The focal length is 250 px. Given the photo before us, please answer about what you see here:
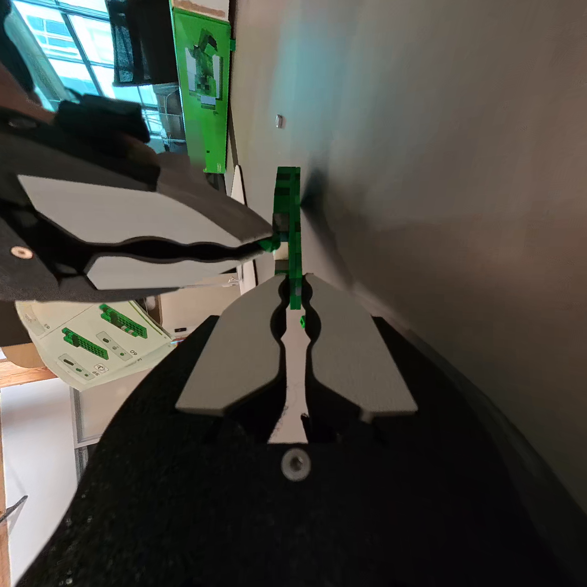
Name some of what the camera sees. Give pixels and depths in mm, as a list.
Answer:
- open instruction booklet (95, 343): 352 mm
- green box (203, 79): 387 mm
- white stand (238, 187): 422 mm
- small green brick (266, 244): 133 mm
- green lego assembly (287, 216): 144 mm

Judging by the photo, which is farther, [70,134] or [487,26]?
[70,134]

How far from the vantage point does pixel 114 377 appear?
0.39m

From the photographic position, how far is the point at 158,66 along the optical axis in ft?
3.35

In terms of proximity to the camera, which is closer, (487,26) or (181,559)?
(181,559)

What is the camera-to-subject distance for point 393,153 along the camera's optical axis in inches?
4.05

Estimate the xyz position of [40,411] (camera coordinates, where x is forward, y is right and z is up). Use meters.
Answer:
(2.917, -2.993, -1.392)

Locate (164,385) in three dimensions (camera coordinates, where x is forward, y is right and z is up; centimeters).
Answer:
(6.9, -3.6, -2.6)

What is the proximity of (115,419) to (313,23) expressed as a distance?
0.22 m

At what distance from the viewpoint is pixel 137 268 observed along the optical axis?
124mm

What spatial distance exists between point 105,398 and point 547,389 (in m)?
4.18

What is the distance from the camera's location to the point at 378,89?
10.6 centimetres

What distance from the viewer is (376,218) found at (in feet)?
0.38

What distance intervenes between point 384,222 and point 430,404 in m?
0.08

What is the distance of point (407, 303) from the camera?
104mm

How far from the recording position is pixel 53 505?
2852 mm

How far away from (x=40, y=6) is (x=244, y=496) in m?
5.97

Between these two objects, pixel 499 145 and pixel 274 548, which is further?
pixel 499 145
